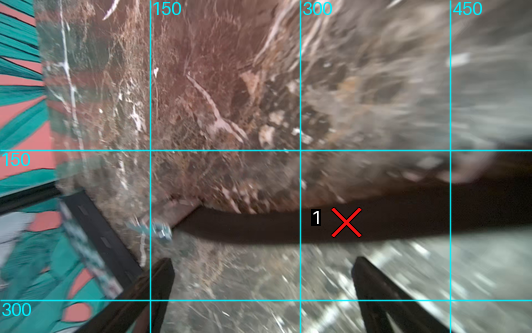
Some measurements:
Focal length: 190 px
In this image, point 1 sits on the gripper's right.
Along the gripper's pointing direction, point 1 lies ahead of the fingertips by 29 millimetres.
